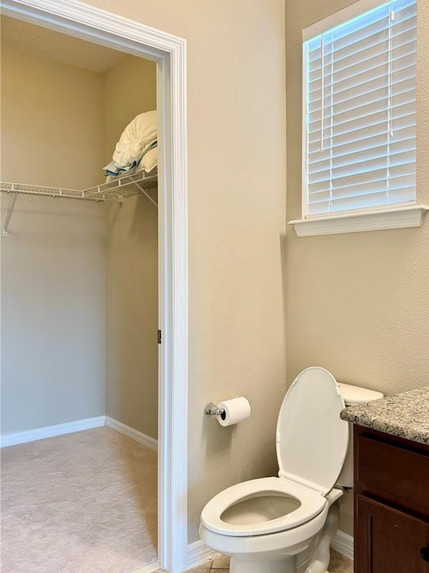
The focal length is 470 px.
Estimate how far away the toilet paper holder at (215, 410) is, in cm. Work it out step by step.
Endpoints: (204, 408), (225, 412)
Physical size ≈ 9.2 cm
Apparent size = sqrt((225 - 204)^2 + (412 - 408)^2) = 21 px
Depth = focal length * physical size / apparent size = 470 * 9.2 / 21 = 205.9 cm
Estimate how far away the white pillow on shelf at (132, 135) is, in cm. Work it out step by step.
Endpoints: (157, 114), (113, 162)
Physical size ≈ 39.9 cm
Apparent size = sqrt((157 - 113)^2 + (162 - 114)^2) = 65 px
Depth = focal length * physical size / apparent size = 470 * 39.9 / 65 = 288.5 cm
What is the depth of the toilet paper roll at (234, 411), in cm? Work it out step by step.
Endpoints: (217, 406), (250, 406)
Physical size ≈ 14.0 cm
Apparent size = 250 - 217 = 33 px
Depth = focal length * physical size / apparent size = 470 * 14.0 / 33 = 199.4 cm
